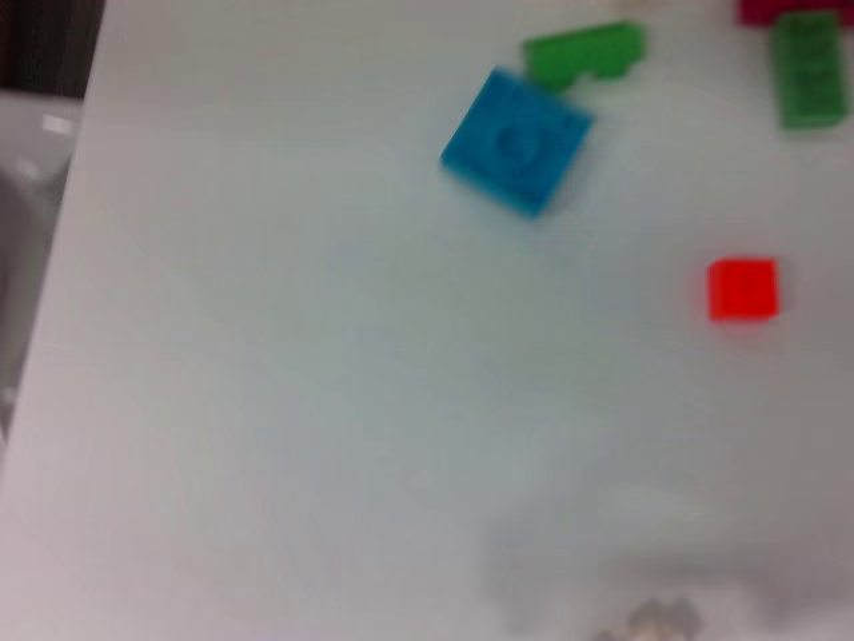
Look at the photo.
Which is wider in real life, the blue block at (514,146) or the red block at (742,283)?
Answer:
blue block
which way does the red block at (742,283) need to move to get to the green block at (603,52)? left or right?
Answer:
left
How should the green block at (603,52) be displaced, using the camera's left/right, up/down and forward/back directions, so that it sits where the blue block at (514,146) is? (in cm) Use signs: + is right and down and forward.
Answer:
(-2.6, +2.7, -0.4)
Tell me whether the blue block at (514,146) needs to go down or up in the image to reach the red block at (742,283).
Answer:
down
